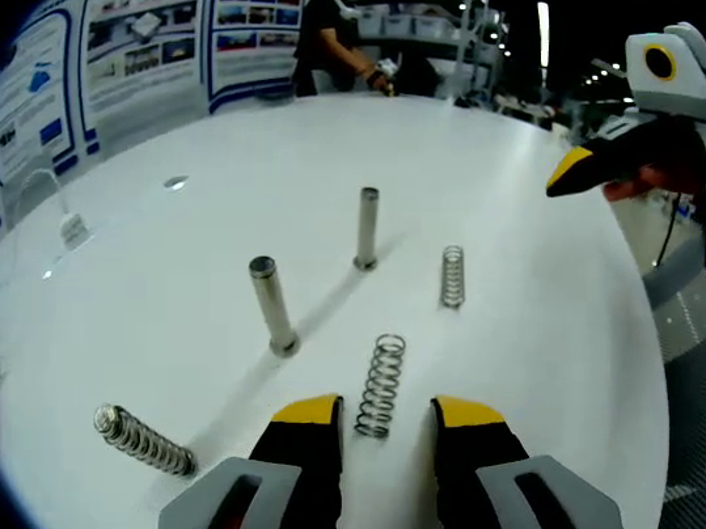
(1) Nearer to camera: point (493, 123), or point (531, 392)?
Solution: point (531, 392)
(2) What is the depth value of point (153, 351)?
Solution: 133 millimeters
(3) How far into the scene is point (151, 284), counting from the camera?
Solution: 176 millimeters
